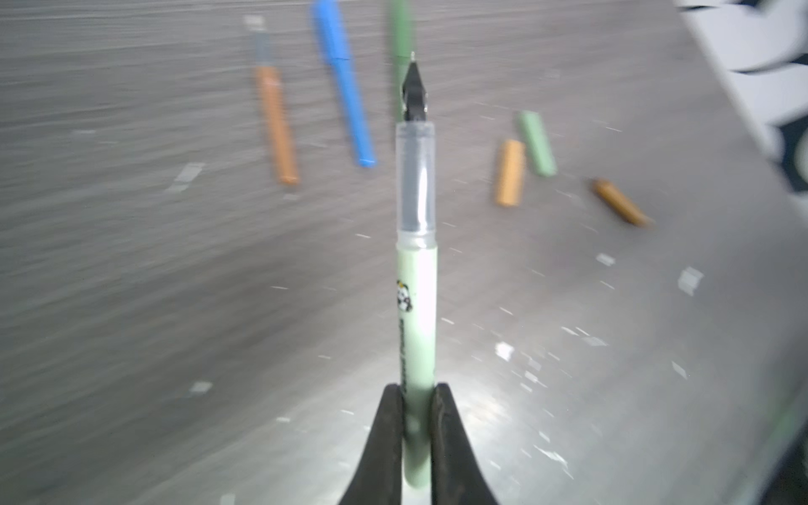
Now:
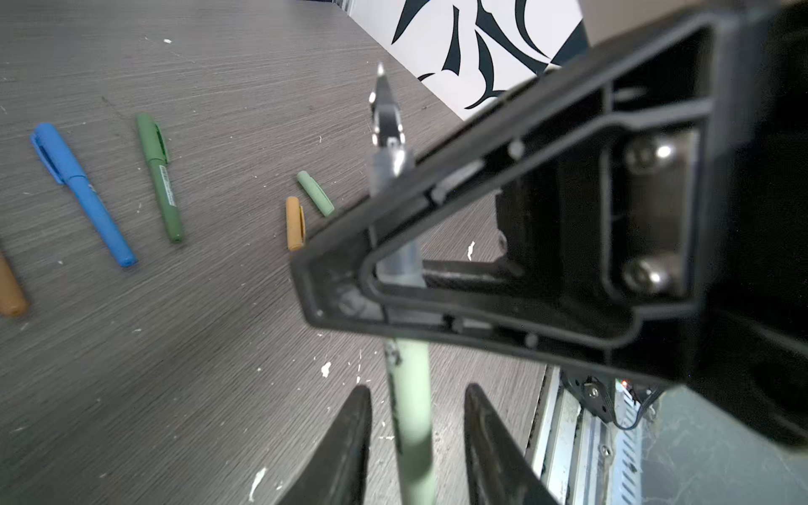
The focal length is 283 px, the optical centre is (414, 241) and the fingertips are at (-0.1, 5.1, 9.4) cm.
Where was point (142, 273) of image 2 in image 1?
[374, 179]
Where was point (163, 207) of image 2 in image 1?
[397, 114]
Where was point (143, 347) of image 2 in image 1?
[365, 254]
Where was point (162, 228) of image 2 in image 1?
[394, 137]
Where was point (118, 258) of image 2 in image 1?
[362, 156]
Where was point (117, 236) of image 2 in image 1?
[365, 133]
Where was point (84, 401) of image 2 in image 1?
[323, 285]
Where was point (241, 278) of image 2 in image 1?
[450, 217]
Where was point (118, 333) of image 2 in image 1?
[349, 233]
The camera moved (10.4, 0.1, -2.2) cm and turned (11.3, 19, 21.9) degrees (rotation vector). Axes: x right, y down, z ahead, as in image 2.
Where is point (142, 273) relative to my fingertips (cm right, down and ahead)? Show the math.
Same point in image 1: (374, 179)
Lens distortion: small
With the camera's turn undone = (374, 179) rotated by (-11.3, -19, -21.9) degrees = (261, 271)
Disparity in x = 261 − 142 = 119 px
Pixels from centre = 261 − 414 = -153 px
Depth = (focal length × move right − pixels from centre × move ahead) ÷ disparity = (283 × 10.4 − (-153) × (-2.2)) ÷ 119 = (2943.2 − 336.6) ÷ 119 = 2606.6 ÷ 119 = 21.9 cm
Right of the camera ≈ -21.2 cm
Down from the camera ≈ 2.3 cm
Offset = (right, down, depth) − fingertips = (-21.2, 2.3, 21.9) − (-0.1, 5.1, 9.4) = (-21.1, -2.8, 12.5) cm
If I closed now, would that point be between the fingertips? no
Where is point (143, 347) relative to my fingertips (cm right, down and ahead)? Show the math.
Same point in image 1: (365, 254)
Lens distortion: small
With the camera's turn undone = (365, 254) rotated by (-11.3, -19, -21.9) degrees = (278, 356)
Disparity in x = 278 − 143 = 135 px
Pixels from centre = 278 − 414 = -136 px
Depth = (focal length × move right − pixels from centre × move ahead) ÷ disparity = (283 × 10.4 − (-136) × (-2.2)) ÷ 135 = (2943.2 − 299.2) ÷ 135 = 2644 ÷ 135 = 19.6 cm
Right of the camera ≈ -18.9 cm
Down from the camera ≈ 6.9 cm
Offset = (right, down, depth) − fingertips = (-18.9, 6.9, 19.6) − (-0.1, 5.1, 9.4) = (-18.8, 1.8, 10.2) cm
If I closed now, would that point be between the fingertips? no
